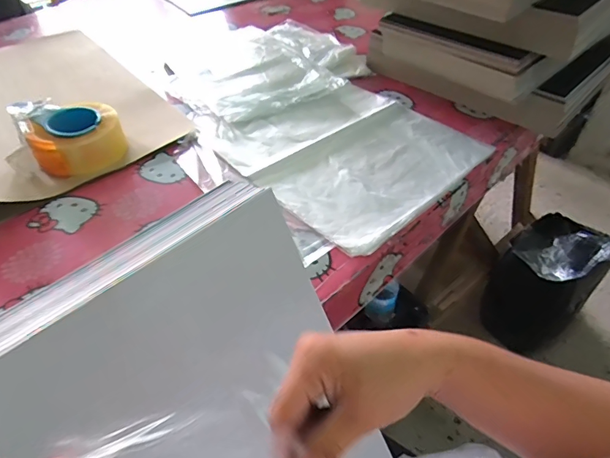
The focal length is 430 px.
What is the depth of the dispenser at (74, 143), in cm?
66.7
